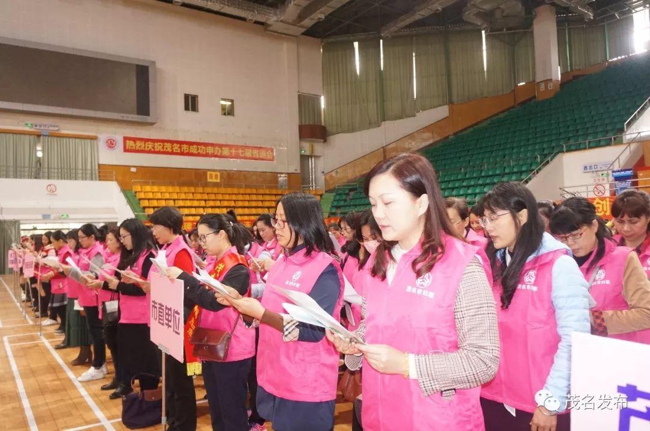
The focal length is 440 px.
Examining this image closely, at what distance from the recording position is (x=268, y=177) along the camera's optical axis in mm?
16422

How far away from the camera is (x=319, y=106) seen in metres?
18.1

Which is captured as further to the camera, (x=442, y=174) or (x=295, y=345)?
(x=442, y=174)

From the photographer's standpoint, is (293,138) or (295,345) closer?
(295,345)

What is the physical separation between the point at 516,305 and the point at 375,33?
17685 mm

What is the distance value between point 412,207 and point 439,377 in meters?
0.45

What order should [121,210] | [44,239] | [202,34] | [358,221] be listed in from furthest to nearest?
[202,34], [121,210], [44,239], [358,221]

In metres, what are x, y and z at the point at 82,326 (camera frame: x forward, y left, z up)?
(5.50, 3.04, -1.39)

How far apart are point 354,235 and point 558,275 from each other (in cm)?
228

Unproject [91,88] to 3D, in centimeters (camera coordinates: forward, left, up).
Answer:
(1241, 661, 360)

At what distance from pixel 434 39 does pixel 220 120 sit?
9.08 m

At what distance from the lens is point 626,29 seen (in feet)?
52.8

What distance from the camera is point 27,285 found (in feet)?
31.4

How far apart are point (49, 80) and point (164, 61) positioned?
3.52 metres

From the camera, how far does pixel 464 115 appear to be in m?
17.2

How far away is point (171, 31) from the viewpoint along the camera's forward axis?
47.3 feet

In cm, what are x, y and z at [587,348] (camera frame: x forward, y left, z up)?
(111, -67, -34)

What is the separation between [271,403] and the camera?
1.90 metres

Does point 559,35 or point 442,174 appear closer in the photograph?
point 442,174

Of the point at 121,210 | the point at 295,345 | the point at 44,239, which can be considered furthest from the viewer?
the point at 121,210

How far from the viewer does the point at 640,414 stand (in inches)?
40.1

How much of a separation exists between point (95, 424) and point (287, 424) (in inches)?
102

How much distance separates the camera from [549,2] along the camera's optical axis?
1437 cm
